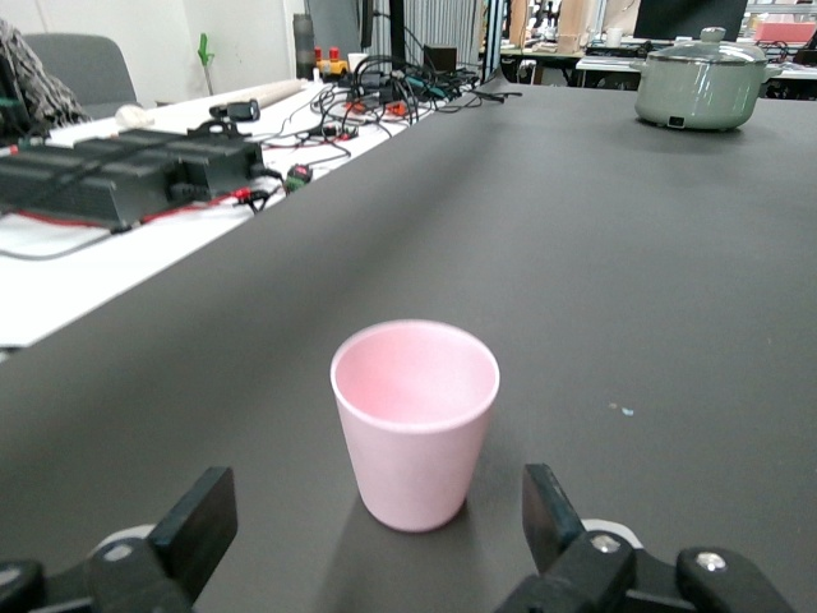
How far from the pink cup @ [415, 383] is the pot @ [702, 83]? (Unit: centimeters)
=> They're about 107.3cm apart.
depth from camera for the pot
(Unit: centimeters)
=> The camera is 100.1cm from the pot.
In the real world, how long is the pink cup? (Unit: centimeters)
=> It's 9.9cm long.
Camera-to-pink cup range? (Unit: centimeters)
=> 26.0cm.
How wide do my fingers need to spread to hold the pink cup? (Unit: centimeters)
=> 6.5cm wide.
